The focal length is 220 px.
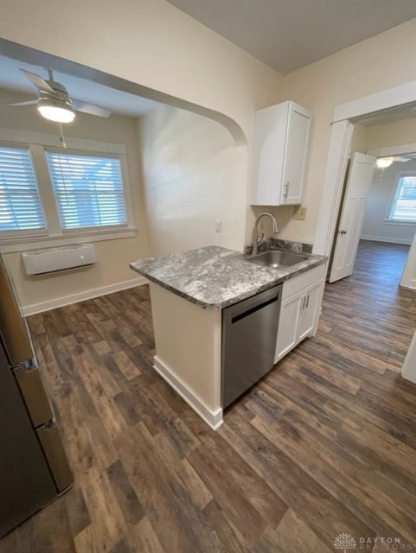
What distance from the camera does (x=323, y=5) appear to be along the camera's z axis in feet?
4.35

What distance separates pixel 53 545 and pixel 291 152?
2.83m

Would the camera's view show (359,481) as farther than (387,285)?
No

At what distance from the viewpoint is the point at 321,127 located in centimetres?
200

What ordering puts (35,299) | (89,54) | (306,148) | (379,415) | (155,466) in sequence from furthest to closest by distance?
1. (35,299)
2. (306,148)
3. (379,415)
4. (155,466)
5. (89,54)

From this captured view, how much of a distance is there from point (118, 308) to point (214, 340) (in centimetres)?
227

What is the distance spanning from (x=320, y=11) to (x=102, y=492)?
307 centimetres

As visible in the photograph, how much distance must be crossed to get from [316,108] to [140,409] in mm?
2925

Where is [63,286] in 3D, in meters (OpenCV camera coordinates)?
(-2.08, 0.14, 3.18)

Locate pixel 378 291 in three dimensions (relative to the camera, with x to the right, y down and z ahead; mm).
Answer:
(2771, 246, 3584)

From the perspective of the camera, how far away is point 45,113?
1697mm

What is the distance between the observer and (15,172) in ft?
8.64

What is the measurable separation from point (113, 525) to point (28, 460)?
1.66 ft

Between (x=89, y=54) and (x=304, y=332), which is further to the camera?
(x=304, y=332)

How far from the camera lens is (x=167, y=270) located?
5.43 feet

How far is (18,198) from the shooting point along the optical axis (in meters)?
2.70

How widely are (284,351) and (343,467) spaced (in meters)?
0.84

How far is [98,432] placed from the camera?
1.48 m

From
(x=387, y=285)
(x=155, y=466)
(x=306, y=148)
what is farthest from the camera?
(x=387, y=285)

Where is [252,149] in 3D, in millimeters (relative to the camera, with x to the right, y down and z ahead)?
(405, -1172, 2025)

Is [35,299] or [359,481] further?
[35,299]

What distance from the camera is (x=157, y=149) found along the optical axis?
120 inches

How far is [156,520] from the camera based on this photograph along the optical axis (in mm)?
1063
